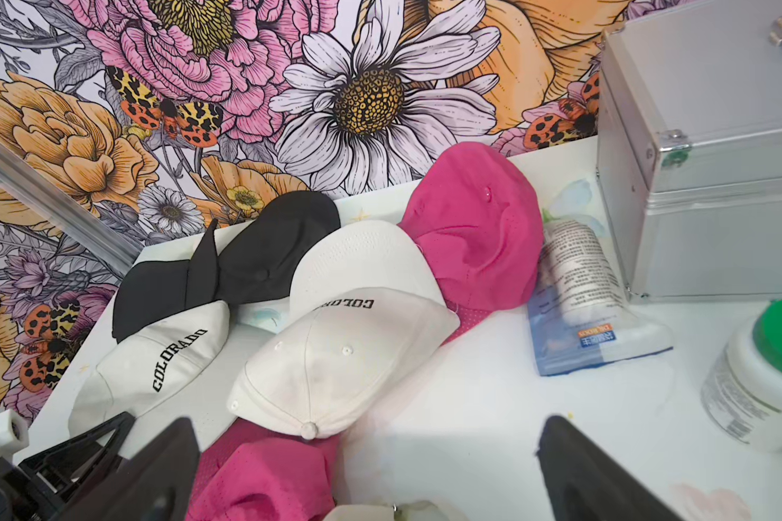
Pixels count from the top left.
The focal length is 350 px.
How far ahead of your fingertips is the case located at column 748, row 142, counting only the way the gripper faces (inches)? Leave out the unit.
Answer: 5.2
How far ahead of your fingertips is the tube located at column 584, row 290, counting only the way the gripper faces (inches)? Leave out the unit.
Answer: 7.2
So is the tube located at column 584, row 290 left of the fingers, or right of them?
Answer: right
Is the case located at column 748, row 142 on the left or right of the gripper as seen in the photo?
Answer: right
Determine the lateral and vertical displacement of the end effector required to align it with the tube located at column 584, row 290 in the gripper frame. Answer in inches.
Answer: right: 7.1, down: 3.6
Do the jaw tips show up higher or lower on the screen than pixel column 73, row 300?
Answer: lower
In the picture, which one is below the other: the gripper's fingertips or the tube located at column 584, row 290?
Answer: the gripper's fingertips
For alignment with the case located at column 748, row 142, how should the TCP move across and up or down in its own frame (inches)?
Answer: right: 8.2, up: 1.6
